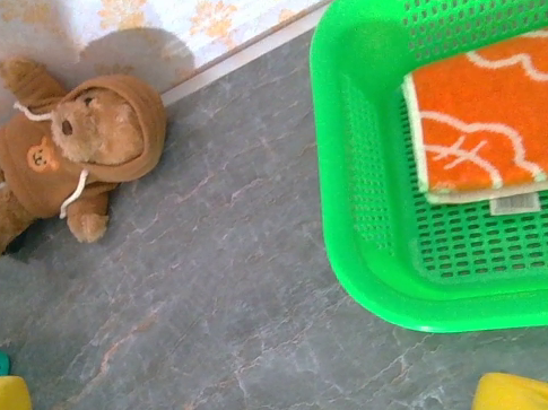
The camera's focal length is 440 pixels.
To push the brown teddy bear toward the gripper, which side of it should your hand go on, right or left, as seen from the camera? Left
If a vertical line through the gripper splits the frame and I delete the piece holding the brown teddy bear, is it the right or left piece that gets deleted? Left
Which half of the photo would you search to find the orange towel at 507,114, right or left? Right
